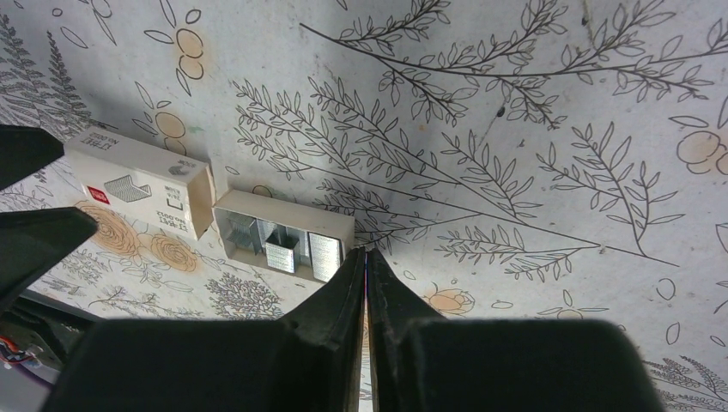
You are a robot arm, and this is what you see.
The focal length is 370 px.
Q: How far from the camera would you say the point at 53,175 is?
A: 184 millimeters.
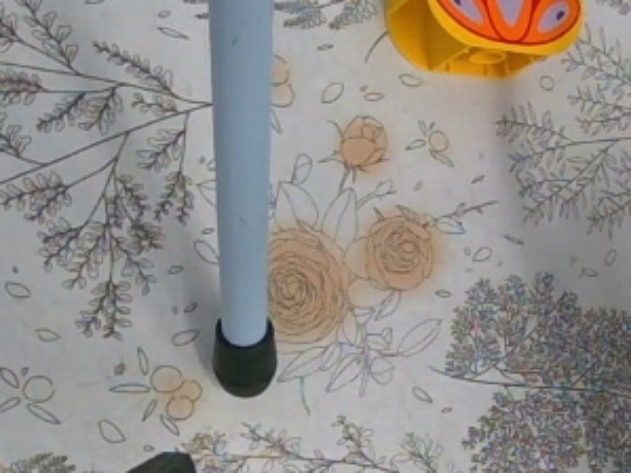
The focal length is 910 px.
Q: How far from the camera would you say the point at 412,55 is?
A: 332 millimeters.
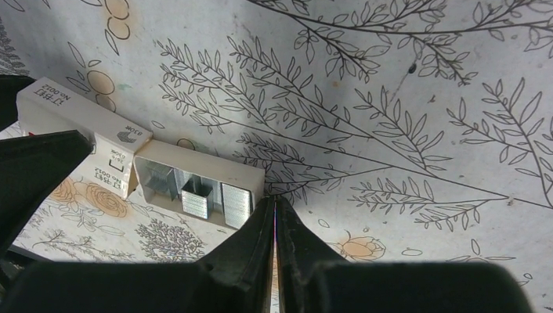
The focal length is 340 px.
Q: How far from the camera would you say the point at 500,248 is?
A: 129 millimeters.
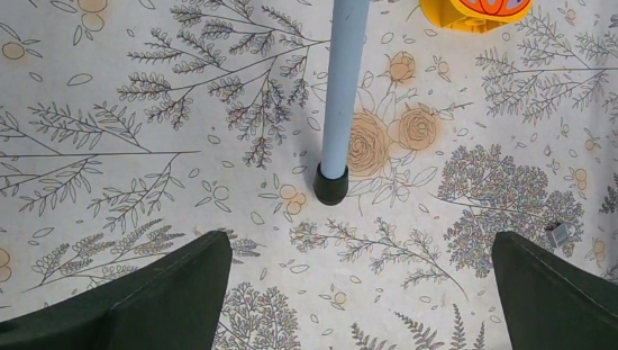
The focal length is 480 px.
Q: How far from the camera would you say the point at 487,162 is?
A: 316 millimeters.
